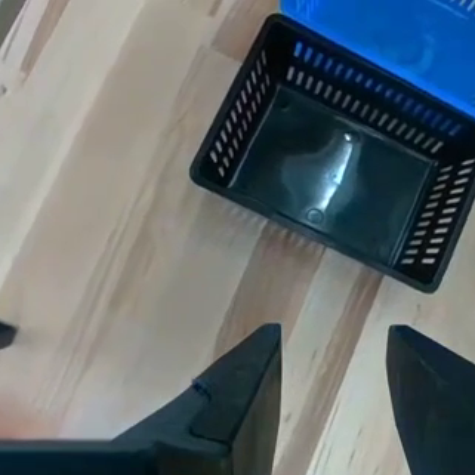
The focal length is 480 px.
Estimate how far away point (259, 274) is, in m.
0.320
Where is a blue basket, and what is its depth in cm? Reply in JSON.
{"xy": [455, 40], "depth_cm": 35.0}
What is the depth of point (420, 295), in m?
0.335
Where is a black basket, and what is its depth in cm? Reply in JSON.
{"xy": [336, 150], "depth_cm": 33.3}
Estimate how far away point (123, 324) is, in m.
0.306
